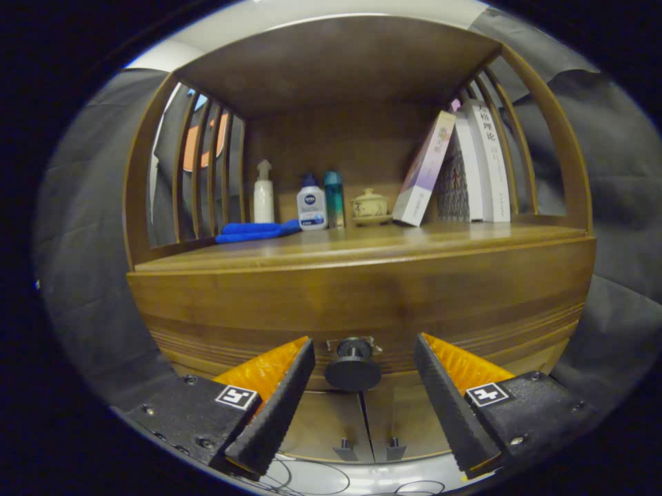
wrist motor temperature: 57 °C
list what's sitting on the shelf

Bottles, blue cloth, lidded pot, books

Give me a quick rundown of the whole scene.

A wooden cabinet with an open shelf on top stands in front of dark fabric, with a drawer and doors below. The shelf holds a few bottles, a blue cloth, a small lidded pot and some upright books. Two gripper fingers with orange parts reach in from the bottom, either side of the drawer knob.

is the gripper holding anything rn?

No, it's open and empty

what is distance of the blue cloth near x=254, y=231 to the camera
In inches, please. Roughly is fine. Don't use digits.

sixteen inches

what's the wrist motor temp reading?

57 °C

